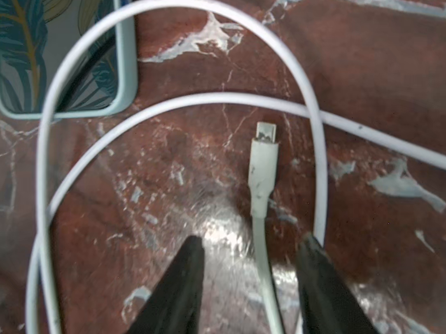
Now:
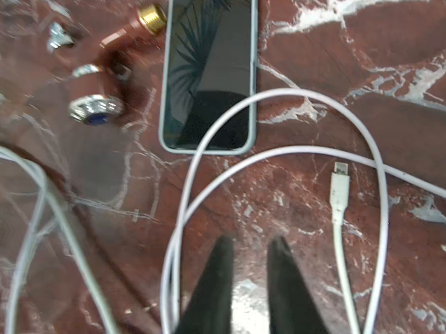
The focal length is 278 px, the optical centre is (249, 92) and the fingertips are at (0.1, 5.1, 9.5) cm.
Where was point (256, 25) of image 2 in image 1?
out of view
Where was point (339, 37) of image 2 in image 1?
out of view
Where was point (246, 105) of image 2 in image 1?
[106, 37]
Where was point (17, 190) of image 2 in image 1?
out of view
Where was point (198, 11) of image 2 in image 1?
out of view
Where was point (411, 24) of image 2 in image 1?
out of view
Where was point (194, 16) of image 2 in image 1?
out of view
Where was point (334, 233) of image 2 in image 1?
[253, 229]
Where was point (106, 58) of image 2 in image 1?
out of view
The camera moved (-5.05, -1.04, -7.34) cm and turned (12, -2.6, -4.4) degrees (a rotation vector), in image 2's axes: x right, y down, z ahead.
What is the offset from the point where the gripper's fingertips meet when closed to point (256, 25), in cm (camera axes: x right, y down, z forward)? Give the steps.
Match in image 1: out of view, so can't triangulate
Estimated depth ≈ 21.0 cm
Right of the camera ≈ 0.6 cm
Down from the camera ≈ -4.7 cm
From the fingertips = (right, down, depth) − fingertips = (0.6, -4.7, 21.0) − (0.1, 5.1, 9.5) = (0.5, -9.8, 11.5) cm
Between the fingers? no
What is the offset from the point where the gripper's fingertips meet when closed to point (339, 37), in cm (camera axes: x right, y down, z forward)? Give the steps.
Match in image 1: out of view, so can't triangulate
Estimated depth ≈ 20.0 cm
Right of the camera ≈ 6.6 cm
Down from the camera ≈ -3.7 cm
From the fingertips = (right, down, depth) − fingertips = (6.6, -3.7, 20.0) − (0.1, 5.1, 9.5) = (6.5, -8.8, 10.5) cm
Between the fingers? no
